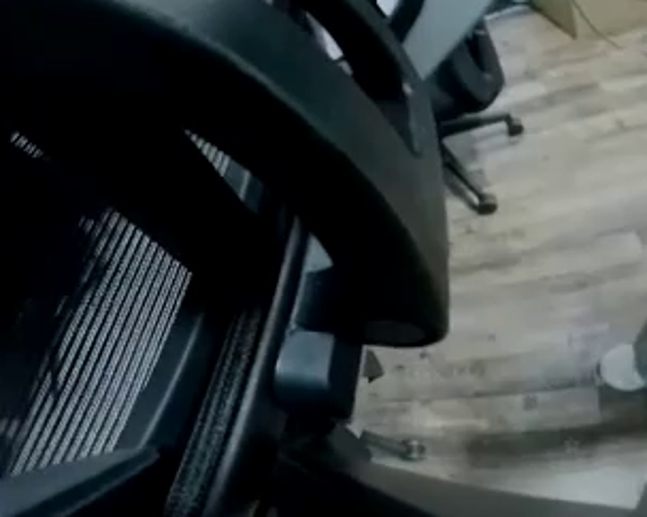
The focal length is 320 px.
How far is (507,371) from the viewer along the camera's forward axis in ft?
2.903

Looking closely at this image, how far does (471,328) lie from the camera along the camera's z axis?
0.997 meters

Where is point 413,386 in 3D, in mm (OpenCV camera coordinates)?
(289, 378, 967)

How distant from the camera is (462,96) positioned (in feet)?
2.889

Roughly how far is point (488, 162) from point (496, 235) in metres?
0.345

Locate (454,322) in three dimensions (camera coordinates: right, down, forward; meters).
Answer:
(0.419, 0.192, 1.033)

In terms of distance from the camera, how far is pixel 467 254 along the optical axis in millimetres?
1140

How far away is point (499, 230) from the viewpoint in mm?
1129

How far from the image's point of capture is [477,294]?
1.047 metres

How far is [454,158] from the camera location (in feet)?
4.022

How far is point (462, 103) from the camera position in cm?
90.7

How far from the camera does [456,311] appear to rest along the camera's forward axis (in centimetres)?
104.8

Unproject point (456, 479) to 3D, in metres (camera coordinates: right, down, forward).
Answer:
(0.391, 0.565, 0.765)
